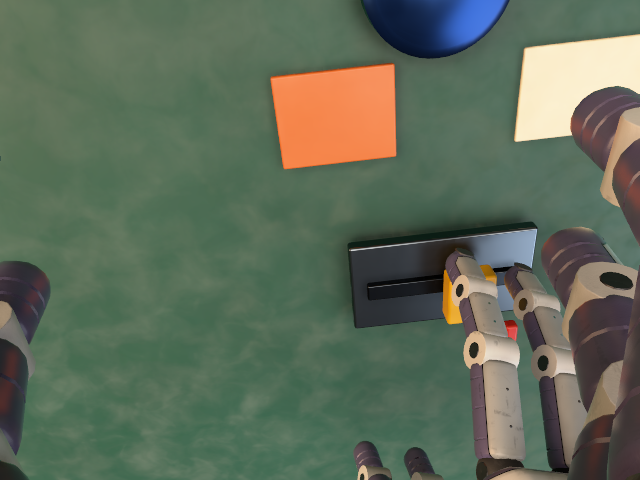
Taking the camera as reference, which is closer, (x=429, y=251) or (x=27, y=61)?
(x=27, y=61)

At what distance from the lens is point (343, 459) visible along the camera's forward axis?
67.1 centimetres

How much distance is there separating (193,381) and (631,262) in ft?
1.61

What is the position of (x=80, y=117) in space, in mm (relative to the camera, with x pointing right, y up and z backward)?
(-196, 100, -418)

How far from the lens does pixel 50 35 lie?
384mm

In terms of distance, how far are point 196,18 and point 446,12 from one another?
18.5 centimetres

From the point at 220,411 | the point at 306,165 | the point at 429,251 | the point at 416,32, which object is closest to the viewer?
the point at 416,32

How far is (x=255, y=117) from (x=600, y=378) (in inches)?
13.50

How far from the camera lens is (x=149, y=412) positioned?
602 mm

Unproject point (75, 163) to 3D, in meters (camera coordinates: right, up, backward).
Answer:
(-0.210, 0.066, -0.438)

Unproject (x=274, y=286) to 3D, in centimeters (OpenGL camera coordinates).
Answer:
(-4.6, -4.7, -51.8)

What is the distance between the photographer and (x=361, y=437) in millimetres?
650

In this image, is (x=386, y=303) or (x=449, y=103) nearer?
(x=449, y=103)

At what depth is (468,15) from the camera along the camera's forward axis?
1.211 ft

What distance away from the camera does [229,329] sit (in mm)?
544

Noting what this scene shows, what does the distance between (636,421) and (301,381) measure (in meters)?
0.55

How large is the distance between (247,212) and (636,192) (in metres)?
0.37

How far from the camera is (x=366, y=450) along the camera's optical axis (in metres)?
0.52

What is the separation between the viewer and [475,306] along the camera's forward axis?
0.38 m

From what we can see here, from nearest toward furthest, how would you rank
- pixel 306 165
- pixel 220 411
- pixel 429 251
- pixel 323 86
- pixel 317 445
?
pixel 323 86 < pixel 306 165 < pixel 429 251 < pixel 220 411 < pixel 317 445

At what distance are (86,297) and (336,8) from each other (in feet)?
1.19

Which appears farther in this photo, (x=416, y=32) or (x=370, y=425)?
(x=370, y=425)

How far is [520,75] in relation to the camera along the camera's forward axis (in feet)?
1.39
